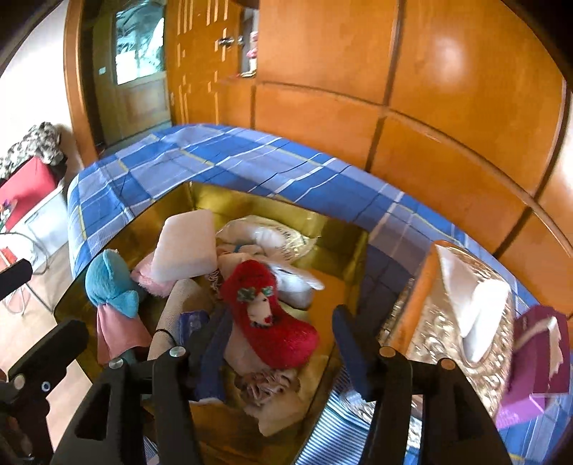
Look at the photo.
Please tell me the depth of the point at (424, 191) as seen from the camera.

39.8 cm.

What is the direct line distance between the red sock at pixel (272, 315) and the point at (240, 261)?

5.0 cm.

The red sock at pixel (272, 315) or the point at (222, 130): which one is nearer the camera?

The red sock at pixel (272, 315).

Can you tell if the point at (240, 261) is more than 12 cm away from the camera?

Yes.

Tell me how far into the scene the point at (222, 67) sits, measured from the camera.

93.5 cm.

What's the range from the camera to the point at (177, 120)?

151.4 cm.

